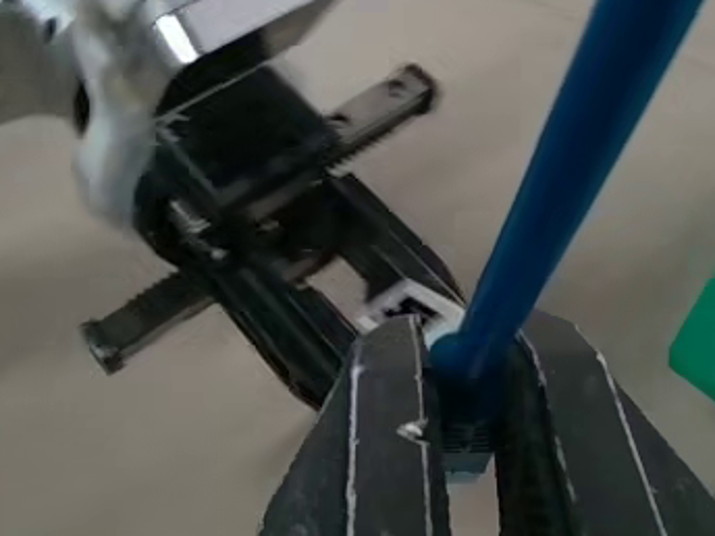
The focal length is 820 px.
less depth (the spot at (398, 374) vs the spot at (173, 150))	spot at (398, 374)
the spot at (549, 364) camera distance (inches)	3.1
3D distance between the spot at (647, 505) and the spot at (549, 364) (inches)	0.7
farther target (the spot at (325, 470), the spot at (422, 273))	spot at (422, 273)
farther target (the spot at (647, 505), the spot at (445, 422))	spot at (445, 422)
